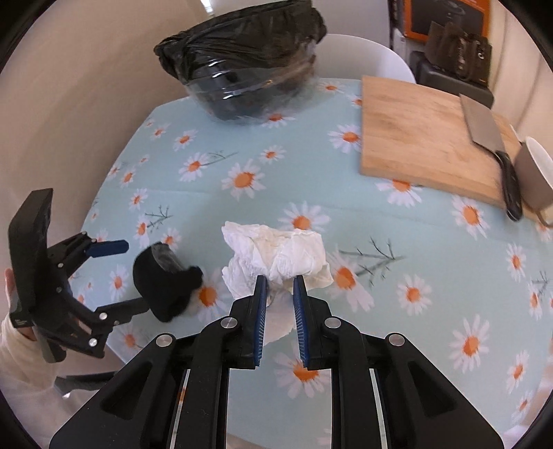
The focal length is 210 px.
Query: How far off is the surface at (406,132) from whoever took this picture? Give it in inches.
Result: The camera is 8.9 in from the surface at (406,132).
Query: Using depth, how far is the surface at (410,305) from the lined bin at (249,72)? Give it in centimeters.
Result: 32.6 cm or so.
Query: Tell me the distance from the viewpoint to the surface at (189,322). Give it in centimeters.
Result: It's 21.5 cm away.
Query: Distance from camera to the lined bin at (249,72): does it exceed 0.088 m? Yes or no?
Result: yes
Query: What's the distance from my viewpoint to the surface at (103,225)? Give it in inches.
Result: About 13.3 in from the camera.
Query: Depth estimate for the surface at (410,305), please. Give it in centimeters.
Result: It's roughly 16.7 cm from the lens.
